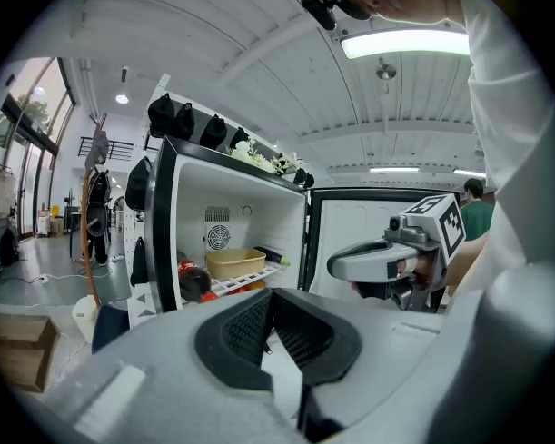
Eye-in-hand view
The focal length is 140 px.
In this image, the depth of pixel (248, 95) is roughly 1.6 metres.
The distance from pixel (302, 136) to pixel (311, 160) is 0.9 metres.
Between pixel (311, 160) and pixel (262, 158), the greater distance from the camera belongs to pixel (311, 160).
